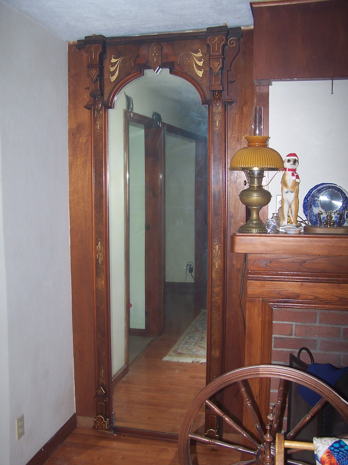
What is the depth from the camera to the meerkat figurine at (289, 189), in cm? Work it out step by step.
Edges: (289, 153), (286, 225)
Real span parallel to the image plane ≈ 34.7 cm
Span in pixels = √((289 − 286)² + (225 − 153)²) = 72 px
Focal length ≈ 510 px
Depth = focal length × real span / span in pixels = 510 × 34.7 / 72 = 245.8 cm
